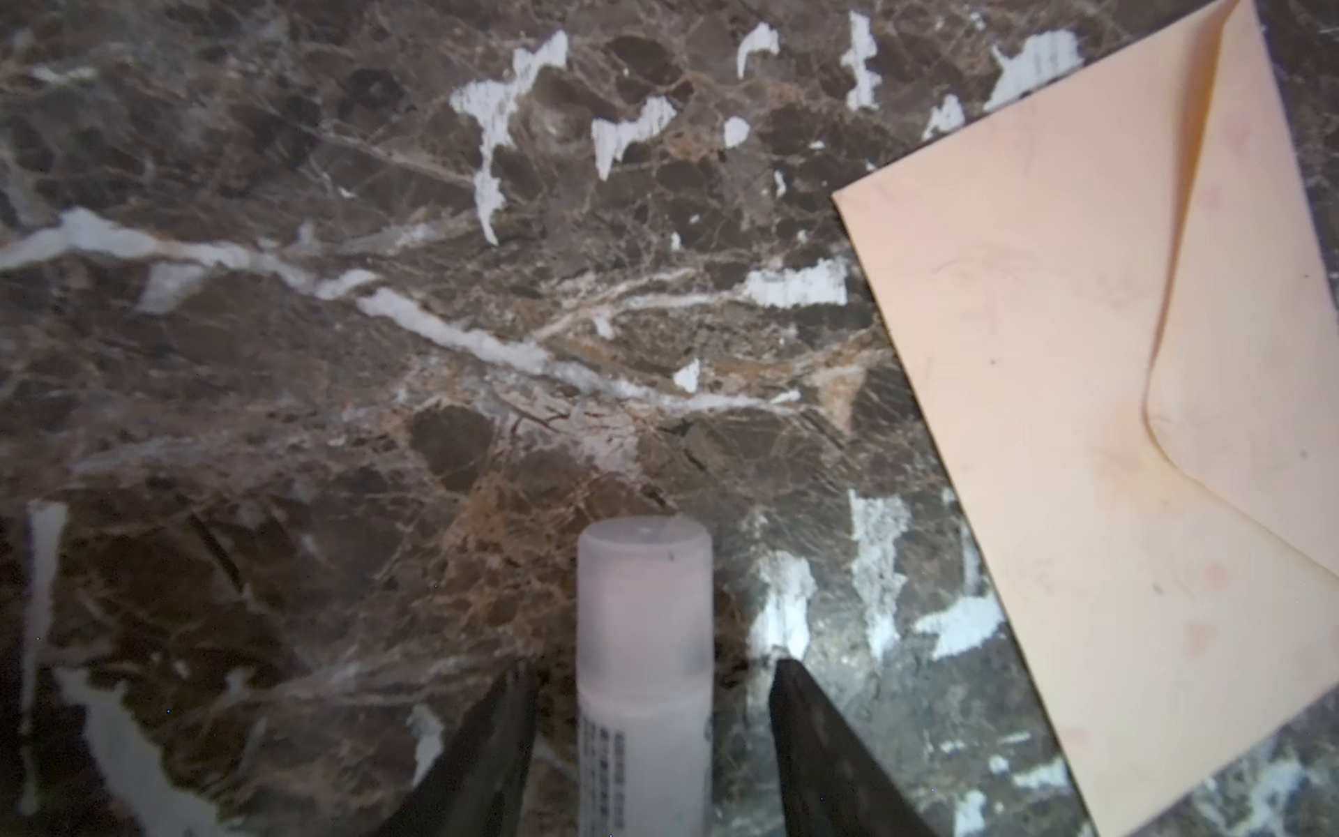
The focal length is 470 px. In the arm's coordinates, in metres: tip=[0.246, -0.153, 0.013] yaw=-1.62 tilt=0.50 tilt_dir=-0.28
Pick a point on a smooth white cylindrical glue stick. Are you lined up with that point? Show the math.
Smooth white cylindrical glue stick: pixel (671, 690)
Going straight down, the gripper lands at: (647, 688)
Offset right in the picture ≈ 0.002 m
Offset up in the picture ≈ 0.010 m
Picture right, in the arm's axes = (cos(yaw), sin(yaw)) = (cos(-1.62), sin(-1.62)) = (-0.049, -0.999)
Picture up, in the arm's axes = (-sin(yaw), cos(yaw)) = (0.999, -0.049)
Move = offset right × picture right + offset up × picture up = 0.002 × (-0.049, -0.999) + 0.010 × (0.999, -0.049) = (0.010, -0.002) m
Goal = tip + move = (0.246, -0.153) + (0.010, -0.002) = (0.256, -0.155) m
Length of the move = √(0.010² + (-0.002)²) = 0.010 m
Lined up (within 0.02 m)? 0.010 < 0.02, so yes
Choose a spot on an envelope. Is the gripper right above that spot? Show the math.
Envelope: pixel (1090, 254)
Going straight down, the gripper lands at: (647, 688)
Offset right in the picture ≈ 0.108 m
Offset up in the picture ≈ 0.086 m
Picture right, in the arm's axes = (cos(yaw), sin(yaw)) = (cos(-1.62), sin(-1.62)) = (-0.049, -0.999)
Picture up, in the arm's axes = (-sin(yaw), cos(yaw)) = (0.999, -0.049)
Move = offset right × picture right + offset up × picture up = 0.108 × (-0.049, -0.999) + 0.086 × (0.999, -0.049) = (0.081, -0.112) m
Goal = tip + move = (0.246, -0.153) + (0.081, -0.112) = (0.327, -0.265) m
Length of the move = √(0.081² + (-0.112)²) = 0.138 m
Lined up (within 0.02 m)? 0.138 ≥ 0.02, so no
